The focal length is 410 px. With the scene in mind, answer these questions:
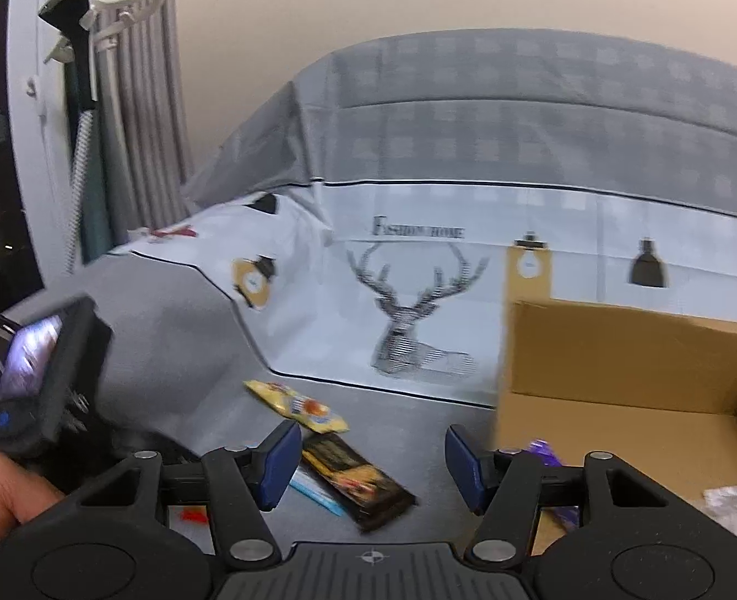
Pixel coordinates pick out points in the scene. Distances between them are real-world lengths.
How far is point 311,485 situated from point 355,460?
0.044 meters

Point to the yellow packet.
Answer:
(297, 406)

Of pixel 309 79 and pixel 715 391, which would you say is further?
pixel 309 79

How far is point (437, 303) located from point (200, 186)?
51.2cm

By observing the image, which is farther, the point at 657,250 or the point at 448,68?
the point at 448,68

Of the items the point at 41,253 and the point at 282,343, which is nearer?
the point at 282,343

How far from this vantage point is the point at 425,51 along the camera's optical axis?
0.548 m

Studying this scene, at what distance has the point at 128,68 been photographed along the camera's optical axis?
2.322 feet

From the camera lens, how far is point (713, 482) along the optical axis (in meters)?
0.231

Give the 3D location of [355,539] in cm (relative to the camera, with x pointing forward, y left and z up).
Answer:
(27.5, 1.1, -18.1)

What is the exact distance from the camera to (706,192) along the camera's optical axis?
1.407ft

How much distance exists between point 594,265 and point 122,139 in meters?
0.836

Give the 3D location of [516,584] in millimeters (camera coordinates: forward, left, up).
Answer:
(45, -21, -39)

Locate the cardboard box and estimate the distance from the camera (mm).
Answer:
[625,362], 320 mm

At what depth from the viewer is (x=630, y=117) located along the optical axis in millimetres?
457

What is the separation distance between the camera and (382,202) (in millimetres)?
591

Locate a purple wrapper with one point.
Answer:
(541, 453)

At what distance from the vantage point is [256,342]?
46.6cm

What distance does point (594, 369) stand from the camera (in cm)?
33.4

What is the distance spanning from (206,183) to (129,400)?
0.531m

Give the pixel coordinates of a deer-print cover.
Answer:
(416, 305)
